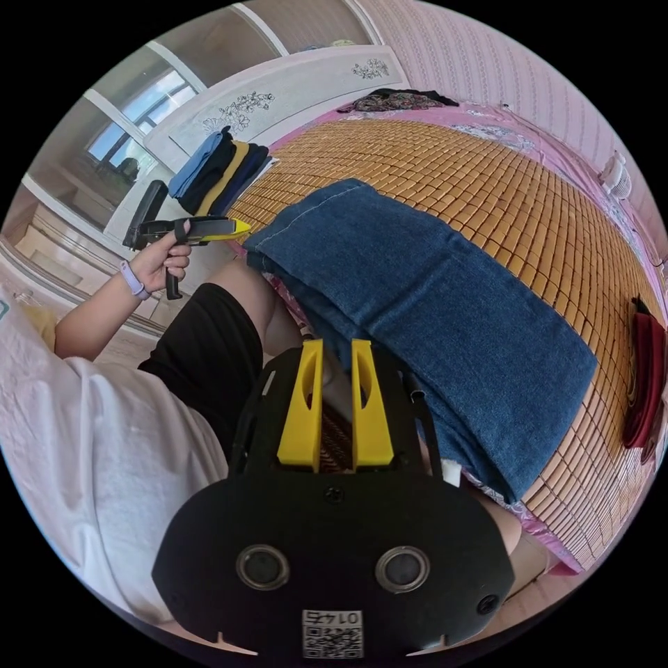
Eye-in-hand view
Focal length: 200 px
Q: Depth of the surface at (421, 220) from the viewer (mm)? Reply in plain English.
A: It's 267 millimetres away.
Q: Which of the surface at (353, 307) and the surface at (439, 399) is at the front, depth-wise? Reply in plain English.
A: Going with the surface at (439, 399).
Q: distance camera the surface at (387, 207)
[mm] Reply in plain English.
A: Approximately 296 millimetres.
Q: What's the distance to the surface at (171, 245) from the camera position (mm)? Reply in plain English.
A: That's 234 millimetres.
